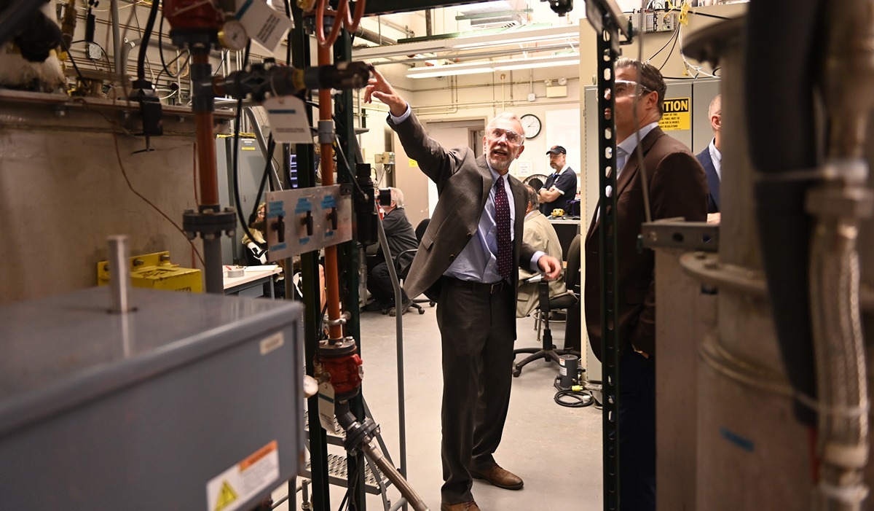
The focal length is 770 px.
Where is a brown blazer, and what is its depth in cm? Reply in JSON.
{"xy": [634, 263], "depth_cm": 279.6}
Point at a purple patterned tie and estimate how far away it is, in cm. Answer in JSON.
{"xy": [502, 230], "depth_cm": 359.4}
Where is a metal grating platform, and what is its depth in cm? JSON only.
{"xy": [344, 473], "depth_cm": 284.5}
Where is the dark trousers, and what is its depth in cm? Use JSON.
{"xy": [473, 379], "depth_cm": 348.1}
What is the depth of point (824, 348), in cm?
121.5
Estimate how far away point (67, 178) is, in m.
2.04
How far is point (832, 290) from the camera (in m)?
1.21
